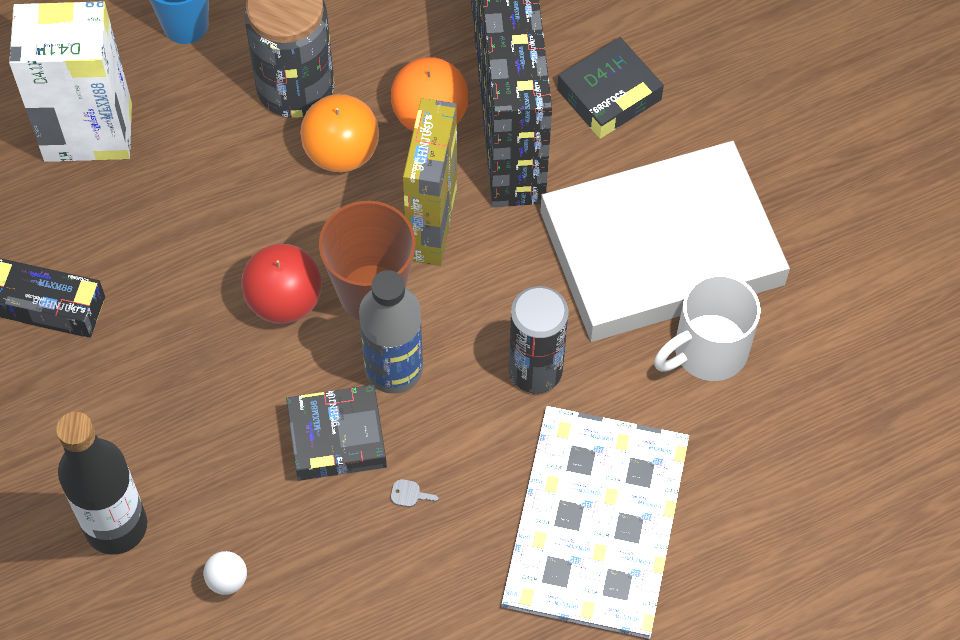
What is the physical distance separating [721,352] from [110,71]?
25.60 inches

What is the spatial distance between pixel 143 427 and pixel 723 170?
24.77 inches

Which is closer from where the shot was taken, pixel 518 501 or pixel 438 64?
pixel 518 501

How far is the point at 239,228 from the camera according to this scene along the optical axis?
2.11 meters

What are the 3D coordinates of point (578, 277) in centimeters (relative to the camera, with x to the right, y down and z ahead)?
(9.6, -4.2, 204.3)

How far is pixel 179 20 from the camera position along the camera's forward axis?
2.15m

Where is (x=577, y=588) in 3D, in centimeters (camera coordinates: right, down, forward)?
(9.0, 24.8, 193.1)

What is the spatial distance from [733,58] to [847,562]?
56.6cm

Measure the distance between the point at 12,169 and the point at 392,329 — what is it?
48.6 cm

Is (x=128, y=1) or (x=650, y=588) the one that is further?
(x=128, y=1)

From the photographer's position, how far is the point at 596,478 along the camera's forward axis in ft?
6.49

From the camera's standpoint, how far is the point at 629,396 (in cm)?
202.9

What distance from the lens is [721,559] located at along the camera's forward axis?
195.6 cm

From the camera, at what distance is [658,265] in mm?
2050

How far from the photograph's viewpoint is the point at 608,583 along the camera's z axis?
1.93 m

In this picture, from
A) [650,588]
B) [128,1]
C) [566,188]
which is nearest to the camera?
[650,588]

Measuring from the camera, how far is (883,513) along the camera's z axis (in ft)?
6.49
